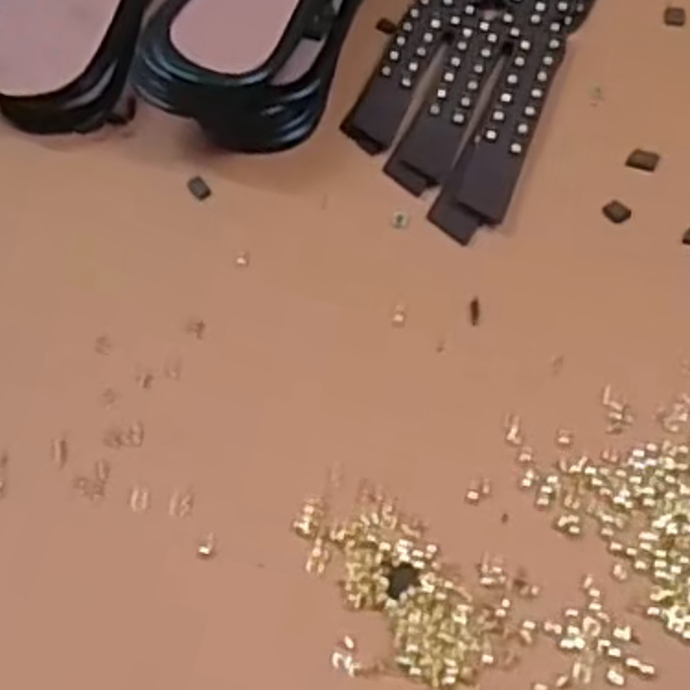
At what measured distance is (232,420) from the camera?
0.347m

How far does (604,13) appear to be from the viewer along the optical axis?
1.434ft

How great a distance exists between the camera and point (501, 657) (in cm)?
30.2

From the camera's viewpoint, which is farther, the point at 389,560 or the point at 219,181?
the point at 219,181

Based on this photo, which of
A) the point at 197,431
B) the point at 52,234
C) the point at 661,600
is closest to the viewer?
the point at 661,600

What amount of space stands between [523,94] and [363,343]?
0.411ft

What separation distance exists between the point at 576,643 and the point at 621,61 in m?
0.241

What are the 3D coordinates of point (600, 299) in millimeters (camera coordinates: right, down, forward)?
(91, -16, 363)

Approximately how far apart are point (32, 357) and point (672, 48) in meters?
0.285

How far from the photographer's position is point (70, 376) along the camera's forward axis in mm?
361

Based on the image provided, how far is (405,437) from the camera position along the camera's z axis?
0.341 m

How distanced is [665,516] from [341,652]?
0.108 metres

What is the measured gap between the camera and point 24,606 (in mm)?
320

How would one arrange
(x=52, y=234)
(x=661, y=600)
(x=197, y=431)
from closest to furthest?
(x=661, y=600) → (x=197, y=431) → (x=52, y=234)

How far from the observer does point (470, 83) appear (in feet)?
1.345

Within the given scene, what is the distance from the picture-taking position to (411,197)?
0.391m

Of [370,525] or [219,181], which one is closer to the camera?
[370,525]

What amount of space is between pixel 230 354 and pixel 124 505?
63mm

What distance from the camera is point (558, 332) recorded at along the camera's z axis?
358mm

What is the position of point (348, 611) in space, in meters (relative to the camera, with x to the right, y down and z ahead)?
(0.001, 0.080, 0.312)

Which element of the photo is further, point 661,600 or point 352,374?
point 352,374

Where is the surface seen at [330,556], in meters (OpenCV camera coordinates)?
(-0.004, 0.065, 0.321)

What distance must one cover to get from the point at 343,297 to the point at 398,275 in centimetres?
2.2
